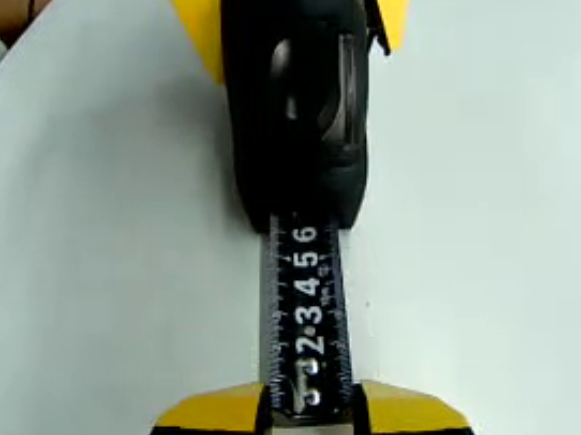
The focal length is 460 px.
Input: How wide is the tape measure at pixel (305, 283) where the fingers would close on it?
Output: 2.3 centimetres
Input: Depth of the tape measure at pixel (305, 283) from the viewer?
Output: 13.4 centimetres
